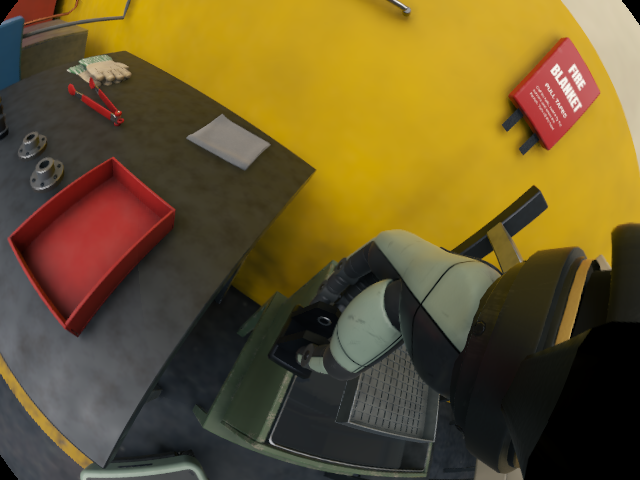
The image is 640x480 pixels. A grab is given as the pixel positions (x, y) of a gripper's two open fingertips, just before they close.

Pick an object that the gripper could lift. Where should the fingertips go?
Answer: [[14, 159], [51, 139]]

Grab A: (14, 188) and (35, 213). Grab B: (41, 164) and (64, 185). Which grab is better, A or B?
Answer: B

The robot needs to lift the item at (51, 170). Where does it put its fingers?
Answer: [[26, 189], [69, 166]]

